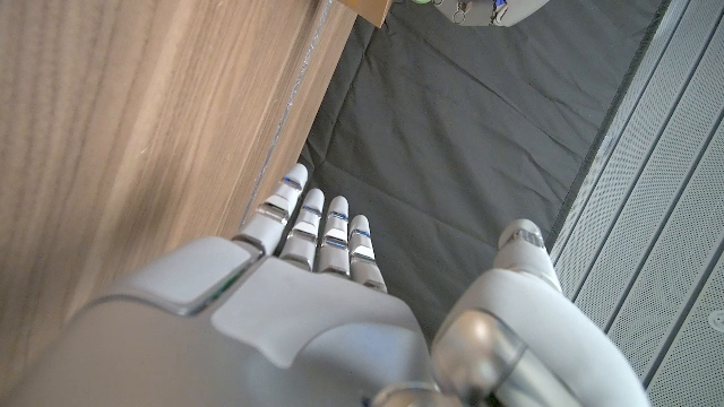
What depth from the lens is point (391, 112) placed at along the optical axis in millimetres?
696

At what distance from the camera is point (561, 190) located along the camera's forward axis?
826 mm

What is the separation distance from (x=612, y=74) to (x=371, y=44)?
790 mm

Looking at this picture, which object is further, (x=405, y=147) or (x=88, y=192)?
(x=405, y=147)

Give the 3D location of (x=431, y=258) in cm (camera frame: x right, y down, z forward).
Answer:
(20.1, 13.1, 77.7)

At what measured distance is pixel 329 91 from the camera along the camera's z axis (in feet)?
2.159

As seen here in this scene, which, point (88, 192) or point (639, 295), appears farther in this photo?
point (639, 295)

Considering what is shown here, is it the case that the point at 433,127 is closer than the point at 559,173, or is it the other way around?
the point at 433,127

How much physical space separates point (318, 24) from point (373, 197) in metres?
0.425

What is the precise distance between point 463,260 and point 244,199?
0.668 meters

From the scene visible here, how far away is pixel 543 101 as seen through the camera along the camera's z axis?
2.545 ft

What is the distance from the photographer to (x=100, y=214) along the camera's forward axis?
5.56 inches

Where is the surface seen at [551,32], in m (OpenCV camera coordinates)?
(0.554, -0.499, 0.753)

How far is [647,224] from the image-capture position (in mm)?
1240

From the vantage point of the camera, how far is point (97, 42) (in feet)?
0.351

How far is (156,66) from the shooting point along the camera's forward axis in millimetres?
138

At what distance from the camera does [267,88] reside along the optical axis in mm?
283

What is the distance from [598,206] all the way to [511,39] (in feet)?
4.189

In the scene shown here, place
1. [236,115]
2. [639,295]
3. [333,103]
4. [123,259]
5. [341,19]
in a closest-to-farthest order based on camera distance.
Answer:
1. [123,259]
2. [236,115]
3. [341,19]
4. [333,103]
5. [639,295]

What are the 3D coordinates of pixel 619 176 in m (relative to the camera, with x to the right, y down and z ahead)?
(1.448, -0.188, 1.439)

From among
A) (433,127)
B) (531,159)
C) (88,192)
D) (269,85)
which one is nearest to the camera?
(88,192)

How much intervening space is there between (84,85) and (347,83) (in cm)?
62.1

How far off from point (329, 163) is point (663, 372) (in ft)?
5.002
